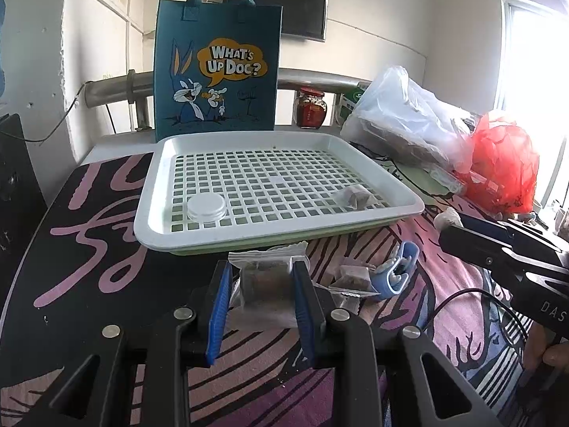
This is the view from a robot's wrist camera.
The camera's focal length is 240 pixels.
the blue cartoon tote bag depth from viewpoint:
412 mm
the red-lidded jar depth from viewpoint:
563 mm
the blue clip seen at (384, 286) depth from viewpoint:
164 mm
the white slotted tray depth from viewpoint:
307 mm
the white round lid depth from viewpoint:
230 mm
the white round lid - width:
38 mm
